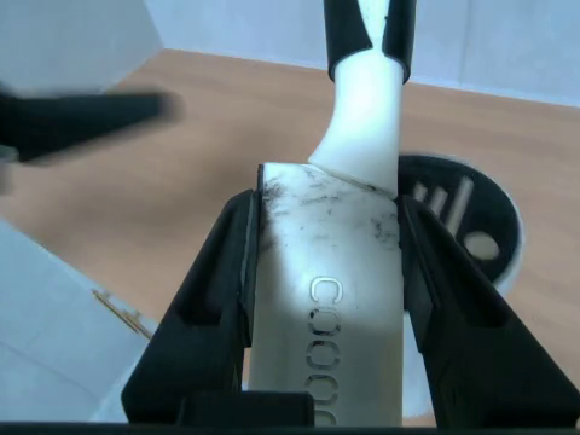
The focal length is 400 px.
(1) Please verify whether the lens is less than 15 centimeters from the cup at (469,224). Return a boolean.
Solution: False
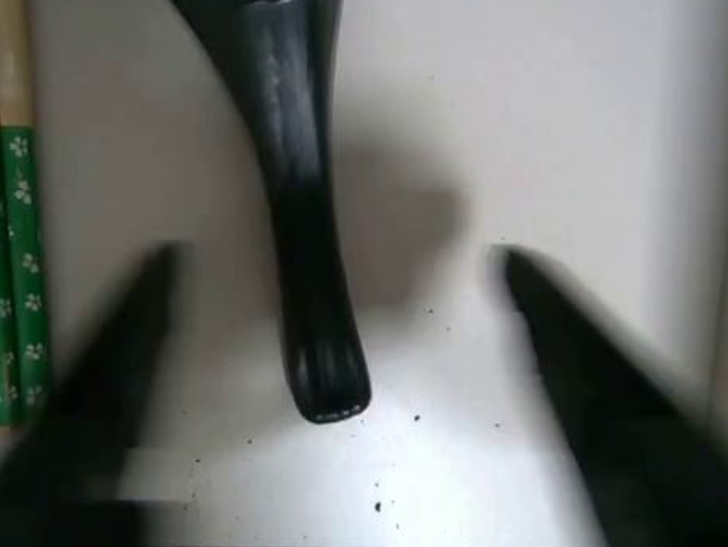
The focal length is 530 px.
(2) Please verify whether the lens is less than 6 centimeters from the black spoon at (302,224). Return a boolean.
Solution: False
